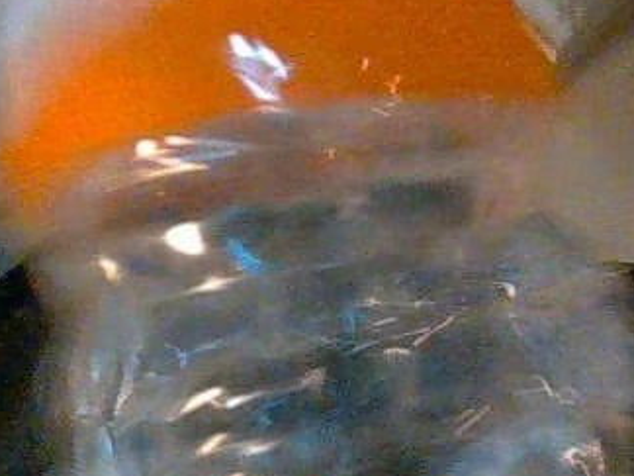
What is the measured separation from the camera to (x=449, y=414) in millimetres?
82

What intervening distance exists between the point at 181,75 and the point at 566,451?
53 millimetres

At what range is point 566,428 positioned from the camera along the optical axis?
0.272ft

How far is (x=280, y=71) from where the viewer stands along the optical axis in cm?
6.9

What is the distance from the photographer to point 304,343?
7.9cm

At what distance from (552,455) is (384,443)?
0.68 inches

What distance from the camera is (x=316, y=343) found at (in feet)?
0.26

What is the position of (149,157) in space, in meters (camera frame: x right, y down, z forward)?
(-0.015, -0.007, 0.070)

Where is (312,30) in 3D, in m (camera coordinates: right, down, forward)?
(0.000, -0.018, 0.069)

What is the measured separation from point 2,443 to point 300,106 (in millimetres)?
40

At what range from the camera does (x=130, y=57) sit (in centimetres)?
6.8

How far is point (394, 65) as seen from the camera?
7.1cm

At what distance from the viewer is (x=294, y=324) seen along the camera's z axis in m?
0.08

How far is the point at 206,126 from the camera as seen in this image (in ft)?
0.23

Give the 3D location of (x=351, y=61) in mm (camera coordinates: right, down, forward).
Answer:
(3, -16, 70)
